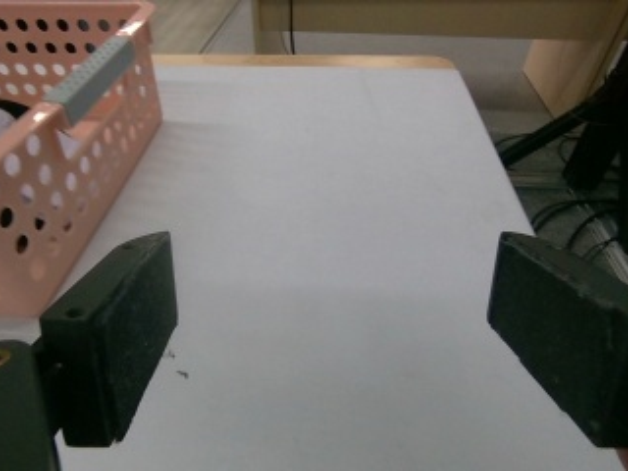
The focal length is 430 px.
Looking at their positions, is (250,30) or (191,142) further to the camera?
(250,30)

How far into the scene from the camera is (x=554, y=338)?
7.9cm

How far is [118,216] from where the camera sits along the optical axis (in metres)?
0.25

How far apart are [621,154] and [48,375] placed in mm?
1396

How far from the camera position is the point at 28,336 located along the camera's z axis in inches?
7.48

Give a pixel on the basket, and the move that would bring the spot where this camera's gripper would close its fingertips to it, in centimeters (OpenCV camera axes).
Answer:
[10,187], offset (-12.7, -2.6, 5.4)

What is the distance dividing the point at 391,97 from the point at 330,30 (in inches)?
48.21

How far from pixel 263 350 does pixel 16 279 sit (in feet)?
0.36

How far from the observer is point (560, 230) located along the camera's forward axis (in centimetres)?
119.5

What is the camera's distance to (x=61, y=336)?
0.06m

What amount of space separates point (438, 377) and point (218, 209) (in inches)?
6.01

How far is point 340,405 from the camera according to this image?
168 millimetres

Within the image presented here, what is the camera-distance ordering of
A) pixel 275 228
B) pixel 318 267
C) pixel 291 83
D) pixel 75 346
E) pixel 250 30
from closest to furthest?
1. pixel 75 346
2. pixel 318 267
3. pixel 275 228
4. pixel 291 83
5. pixel 250 30

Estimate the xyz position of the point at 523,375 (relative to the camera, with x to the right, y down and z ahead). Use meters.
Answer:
(0.085, 0.058, 0.177)

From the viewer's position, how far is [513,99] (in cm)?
174.0

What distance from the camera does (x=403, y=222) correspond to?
24.4 cm

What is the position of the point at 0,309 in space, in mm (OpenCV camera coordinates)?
(-146, 34, 192)

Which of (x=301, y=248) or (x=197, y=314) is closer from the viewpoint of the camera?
(x=197, y=314)
